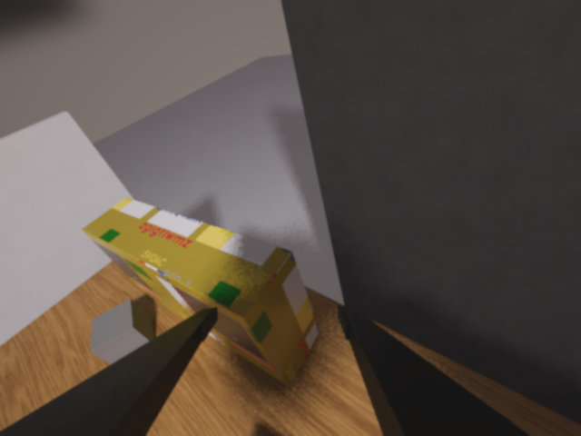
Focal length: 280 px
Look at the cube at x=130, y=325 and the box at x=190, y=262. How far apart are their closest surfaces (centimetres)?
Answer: 1.5
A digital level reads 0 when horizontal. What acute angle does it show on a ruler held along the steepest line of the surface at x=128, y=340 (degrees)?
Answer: 90
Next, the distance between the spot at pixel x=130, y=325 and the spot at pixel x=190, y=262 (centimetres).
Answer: 10.6
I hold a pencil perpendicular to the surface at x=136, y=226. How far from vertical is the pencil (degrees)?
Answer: 0
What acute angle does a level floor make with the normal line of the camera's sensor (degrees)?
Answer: 39
